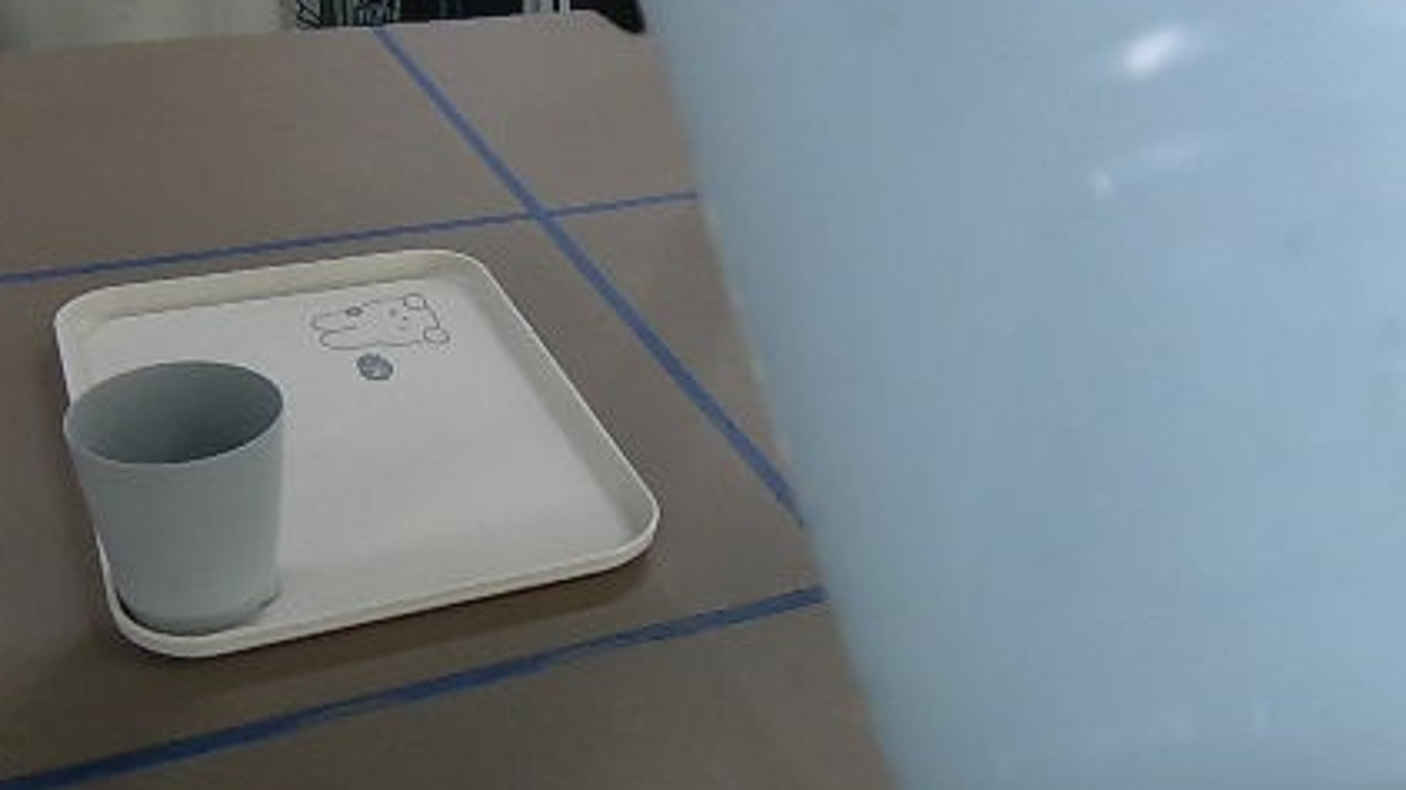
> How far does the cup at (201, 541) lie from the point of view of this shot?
0.558 m.
